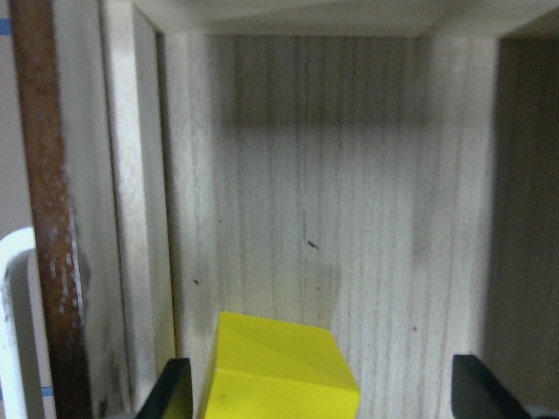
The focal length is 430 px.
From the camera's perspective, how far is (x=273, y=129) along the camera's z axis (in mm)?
175

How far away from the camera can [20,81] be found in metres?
0.094

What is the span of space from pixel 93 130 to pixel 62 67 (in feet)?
0.068

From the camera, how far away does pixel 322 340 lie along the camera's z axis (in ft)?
0.584

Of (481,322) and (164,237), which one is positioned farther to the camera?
(481,322)

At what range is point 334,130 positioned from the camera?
0.583 feet

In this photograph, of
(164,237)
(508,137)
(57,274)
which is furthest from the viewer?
(508,137)

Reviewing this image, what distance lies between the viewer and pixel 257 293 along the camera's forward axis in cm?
18.4

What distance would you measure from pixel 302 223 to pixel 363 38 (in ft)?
0.263

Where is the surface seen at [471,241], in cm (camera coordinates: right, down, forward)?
(8.7, 1.4, 19.1)

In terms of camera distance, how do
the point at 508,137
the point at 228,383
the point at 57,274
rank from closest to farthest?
the point at 57,274
the point at 228,383
the point at 508,137

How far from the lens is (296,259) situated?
0.184 meters

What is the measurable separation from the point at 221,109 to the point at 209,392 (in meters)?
0.105

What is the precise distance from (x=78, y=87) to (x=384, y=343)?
0.160 m

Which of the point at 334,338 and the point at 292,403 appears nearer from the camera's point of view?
the point at 292,403

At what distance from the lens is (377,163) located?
0.595 feet

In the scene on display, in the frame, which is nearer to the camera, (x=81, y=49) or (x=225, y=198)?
(x=81, y=49)

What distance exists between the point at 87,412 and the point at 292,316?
0.317 ft

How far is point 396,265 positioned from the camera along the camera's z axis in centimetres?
18.9

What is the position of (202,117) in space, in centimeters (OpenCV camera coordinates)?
(-3.1, -3.7, 17.1)

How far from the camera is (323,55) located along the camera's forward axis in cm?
17.2

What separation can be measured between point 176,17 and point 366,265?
12.3 centimetres

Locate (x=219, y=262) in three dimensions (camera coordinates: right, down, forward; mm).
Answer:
(-25, 22, 181)
